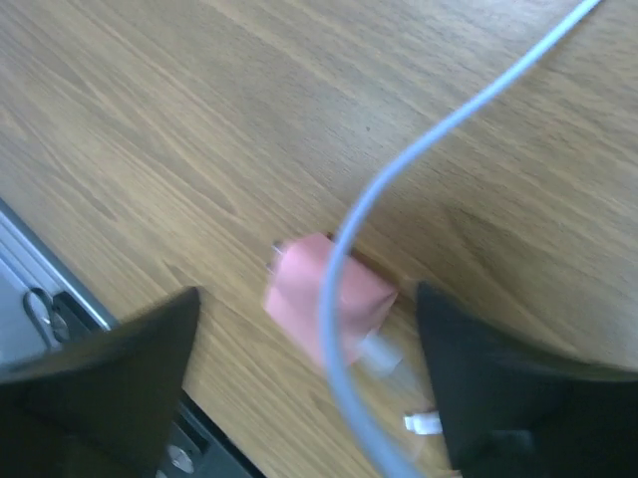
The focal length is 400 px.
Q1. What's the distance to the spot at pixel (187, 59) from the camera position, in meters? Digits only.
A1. 0.173

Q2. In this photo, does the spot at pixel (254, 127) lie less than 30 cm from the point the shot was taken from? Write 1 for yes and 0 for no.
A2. 1

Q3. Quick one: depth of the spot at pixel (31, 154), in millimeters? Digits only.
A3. 295

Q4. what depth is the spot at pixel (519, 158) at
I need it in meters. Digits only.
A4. 0.117

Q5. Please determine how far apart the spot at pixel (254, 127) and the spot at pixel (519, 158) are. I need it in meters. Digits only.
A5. 0.104

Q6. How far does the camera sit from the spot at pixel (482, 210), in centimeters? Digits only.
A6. 12.8

